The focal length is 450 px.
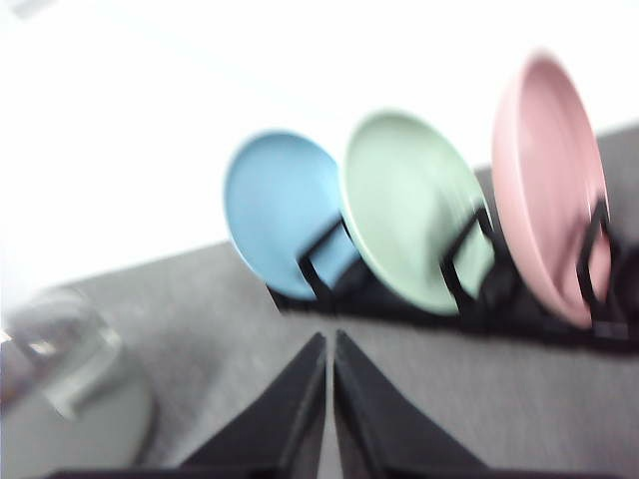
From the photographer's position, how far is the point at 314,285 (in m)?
0.505

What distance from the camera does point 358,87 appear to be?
0.698m

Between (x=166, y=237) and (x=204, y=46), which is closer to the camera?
(x=204, y=46)

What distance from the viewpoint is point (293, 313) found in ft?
1.780

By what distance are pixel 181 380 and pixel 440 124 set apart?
516 mm

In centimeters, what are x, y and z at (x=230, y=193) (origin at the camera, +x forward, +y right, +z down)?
(48.8, -10.6, -4.9)

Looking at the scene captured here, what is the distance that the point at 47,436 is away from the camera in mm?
331

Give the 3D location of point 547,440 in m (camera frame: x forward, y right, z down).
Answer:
(0.293, 0.142, 0.131)

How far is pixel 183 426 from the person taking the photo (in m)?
0.437

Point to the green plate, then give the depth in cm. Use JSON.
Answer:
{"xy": [414, 210], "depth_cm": 45.4}

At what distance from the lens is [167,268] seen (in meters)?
0.835

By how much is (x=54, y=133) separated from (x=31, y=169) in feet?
0.341

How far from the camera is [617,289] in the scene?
353 millimetres

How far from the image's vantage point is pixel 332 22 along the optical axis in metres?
0.662

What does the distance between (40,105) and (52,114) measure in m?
0.024

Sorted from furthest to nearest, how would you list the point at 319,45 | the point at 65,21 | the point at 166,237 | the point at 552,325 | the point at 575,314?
the point at 166,237 → the point at 65,21 → the point at 319,45 → the point at 552,325 → the point at 575,314

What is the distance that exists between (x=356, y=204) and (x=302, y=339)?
179 mm

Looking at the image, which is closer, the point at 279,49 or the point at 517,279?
the point at 517,279
